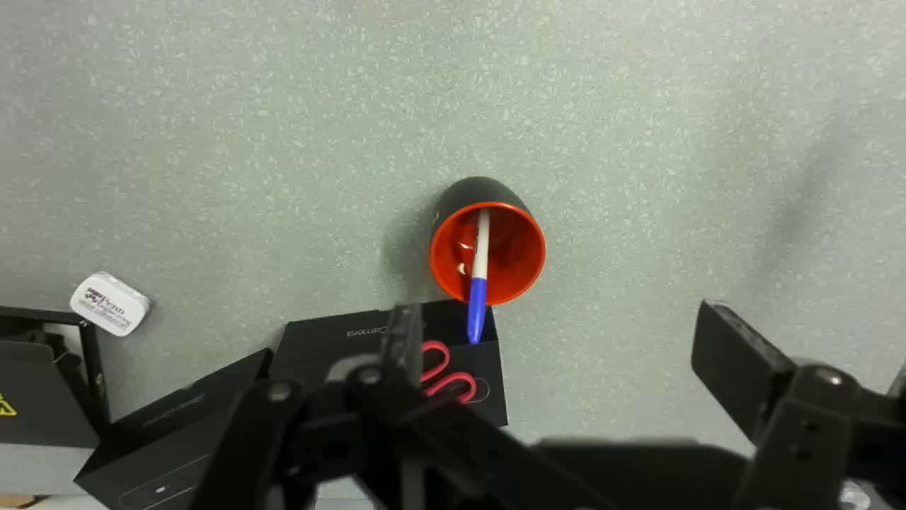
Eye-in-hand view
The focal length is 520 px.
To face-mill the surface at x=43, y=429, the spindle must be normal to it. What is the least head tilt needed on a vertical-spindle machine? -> 14 deg.
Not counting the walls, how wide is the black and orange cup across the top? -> 9 centimetres.
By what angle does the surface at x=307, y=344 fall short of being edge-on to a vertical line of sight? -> 2 deg.
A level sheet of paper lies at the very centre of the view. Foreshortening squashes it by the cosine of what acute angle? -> 28 deg.
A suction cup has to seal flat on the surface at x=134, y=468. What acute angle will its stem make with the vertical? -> 5 deg.
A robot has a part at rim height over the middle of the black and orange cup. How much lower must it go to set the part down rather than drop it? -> 8 centimetres.
